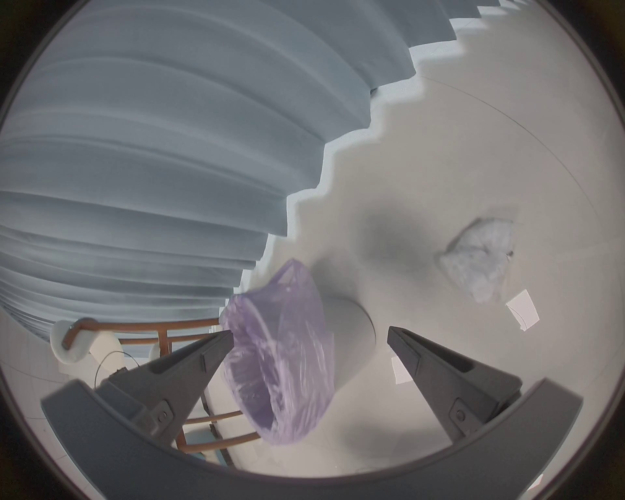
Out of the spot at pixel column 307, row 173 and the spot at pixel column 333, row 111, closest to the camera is the spot at pixel column 333, row 111.
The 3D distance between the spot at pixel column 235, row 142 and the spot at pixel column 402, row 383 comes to 569 millimeters.
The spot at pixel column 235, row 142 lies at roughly 281 millimeters from the camera.
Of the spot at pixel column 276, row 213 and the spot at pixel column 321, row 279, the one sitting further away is the spot at pixel column 276, row 213.
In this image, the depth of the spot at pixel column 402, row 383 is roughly 244 millimeters.
